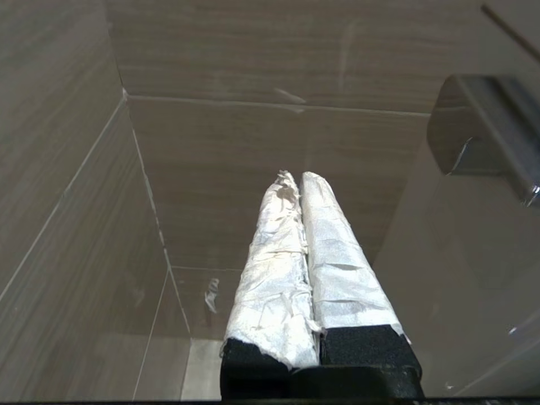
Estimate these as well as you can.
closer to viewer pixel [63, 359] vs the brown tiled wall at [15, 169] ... the brown tiled wall at [15, 169]
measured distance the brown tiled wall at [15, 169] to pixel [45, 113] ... 2.0 inches
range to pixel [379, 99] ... 15.1 inches
